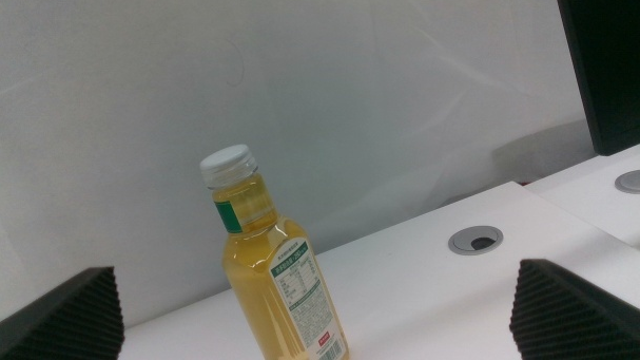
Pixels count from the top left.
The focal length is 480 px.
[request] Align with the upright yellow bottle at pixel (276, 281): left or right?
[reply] left
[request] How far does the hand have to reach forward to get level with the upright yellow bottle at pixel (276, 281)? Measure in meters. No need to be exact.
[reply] 0.20 meters
